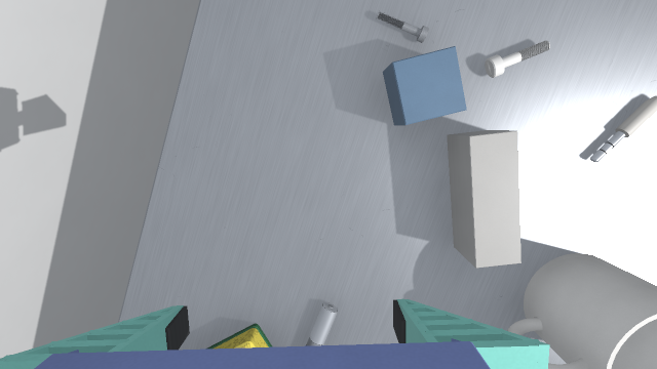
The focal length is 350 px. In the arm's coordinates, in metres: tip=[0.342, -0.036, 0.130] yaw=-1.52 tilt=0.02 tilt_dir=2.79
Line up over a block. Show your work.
Block: pixel (424, 86)
Going straight down, the gripper lands at: (311, 212)
Gap right in the image ≈ 0.081 m
Gap up in the image ≈ 0.096 m
Image right, in the arm's axes = (cos(yaw), sin(yaw)) = (cos(-1.52), sin(-1.52)) = (0.051, -0.999)
Image up, in the arm's axes = (-sin(yaw), cos(yaw)) = (0.999, 0.051)
Move = gap right × image right + gap up × image up = 0.081 × (0.051, -0.999) + 0.096 × (0.999, 0.051) = (0.100, -0.076) m
Goal = tip + move = (0.342, -0.036) + (0.100, -0.076) = (0.442, -0.112) m
Length of the move = √(0.100² + (-0.076)²) = 0.126 m
Already lined up (within 0.02 m)? 0.126 ≥ 0.02, so no
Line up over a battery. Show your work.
Battery: pixel (322, 325)
Going straight down, the gripper lands at: (311, 212)
Gap right in the image ≈ 0.006 m
Gap up in the image ≈ -0.094 m
Image right, in the arm's axes = (cos(yaw), sin(yaw)) = (cos(-1.52), sin(-1.52)) = (0.051, -0.999)
Image up, in the arm's axes = (-sin(yaw), cos(yaw)) = (0.999, 0.051)
Move = gap right × image right + gap up × image up = 0.006 × (0.051, -0.999) + (-0.094) × (0.999, 0.051) = (-0.094, -0.011) m
Goal = tip + move = (0.342, -0.036) + (-0.094, -0.011) = (0.248, -0.047) m
Length of the move = √((-0.094)² + (-0.011)²) = 0.095 m
Already lined up (within 0.02 m)? 0.095 ≥ 0.02, so no
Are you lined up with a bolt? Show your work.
Bolt: pixel (406, 27)
Going straight down, the gripper lands at: (311, 212)
Gap right in the image ≈ 0.076 m
Gap up in the image ≈ 0.143 m
Image right, in the arm's axes = (cos(yaw), sin(yaw)) = (cos(-1.52), sin(-1.52)) = (0.051, -0.999)
Image up, in the arm's axes = (-sin(yaw), cos(yaw)) = (0.999, 0.051)
Move = gap right × image right + gap up × image up = 0.076 × (0.051, -0.999) + 0.143 × (0.999, 0.051) = (0.147, -0.069) m
Goal = tip + move = (0.342, -0.036) + (0.147, -0.069) = (0.489, -0.105) m
Length of the move = √(0.147² + (-0.069)²) = 0.162 m
Lined up (within 0.02 m)? 0.162 ≥ 0.02, so no
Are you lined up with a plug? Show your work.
Plug: pixel (627, 127)
Going straight down, the gripper lands at: (311, 212)
Gap right in the image ≈ 0.249 m
Gap up in the image ≈ 0.063 m
Image right, in the arm's axes = (cos(yaw), sin(yaw)) = (cos(-1.52), sin(-1.52)) = (0.051, -0.999)
Image up, in the arm's axes = (-sin(yaw), cos(yaw)) = (0.999, 0.051)
Move = gap right × image right + gap up × image up = 0.249 × (0.051, -0.999) + 0.063 × (0.999, 0.051) = (0.076, -0.246) m
Goal = tip + move = (0.342, -0.036) + (0.076, -0.246) = (0.418, -0.282) m
Length of the move = √(0.076² + (-0.246)²) = 0.257 m
Lined up (within 0.02 m)? 0.257 ≥ 0.02, so no
